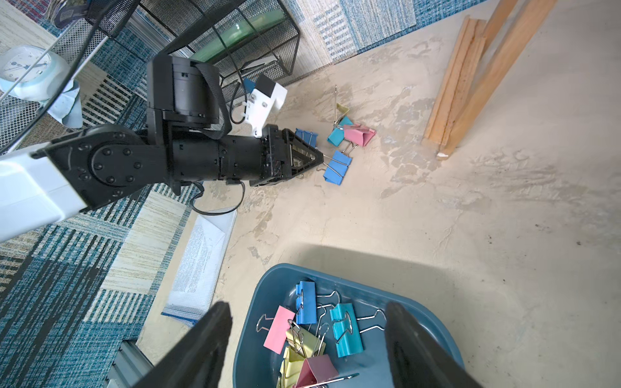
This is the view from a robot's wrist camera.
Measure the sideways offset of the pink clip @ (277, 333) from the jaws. Left 4.2cm
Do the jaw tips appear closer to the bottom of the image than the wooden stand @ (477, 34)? Yes
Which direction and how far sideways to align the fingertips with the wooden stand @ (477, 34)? Right 23.0cm
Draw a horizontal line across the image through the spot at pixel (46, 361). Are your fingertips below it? No
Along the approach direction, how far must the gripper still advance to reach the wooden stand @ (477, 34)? 29.4cm
